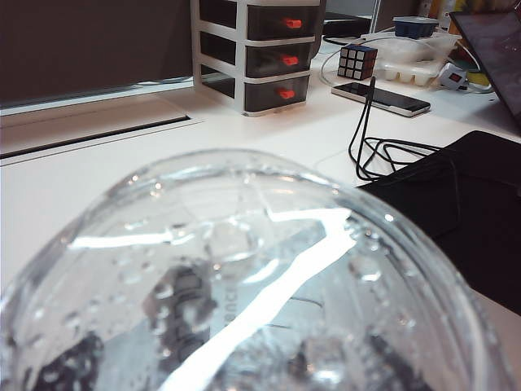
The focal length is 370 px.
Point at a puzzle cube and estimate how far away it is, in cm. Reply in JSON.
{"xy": [356, 57], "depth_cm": 77.0}
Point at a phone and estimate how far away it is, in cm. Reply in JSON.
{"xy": [402, 105], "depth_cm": 62.5}
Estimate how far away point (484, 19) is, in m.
0.623
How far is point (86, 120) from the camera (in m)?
0.497
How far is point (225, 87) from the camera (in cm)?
57.7
